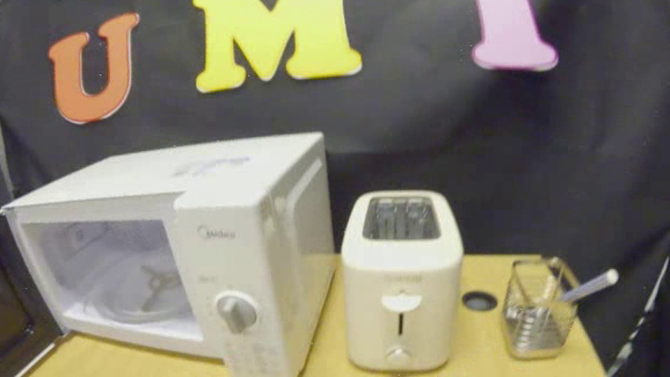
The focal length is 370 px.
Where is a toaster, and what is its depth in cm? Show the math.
Pixel: (398, 262)
Opposite edges: (342, 280), (459, 280)
Span in pixels = 459 - 342 = 117 px
Physical span ~ 11.9 cm
Distance from the camera = focal length * physical span / span in pixels = 370 * 11.9 / 117 = 37.6 cm
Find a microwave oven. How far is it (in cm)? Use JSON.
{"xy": [161, 253], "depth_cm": 66.4}
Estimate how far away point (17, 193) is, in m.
0.807
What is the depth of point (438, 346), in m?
0.390
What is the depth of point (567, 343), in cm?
41.3
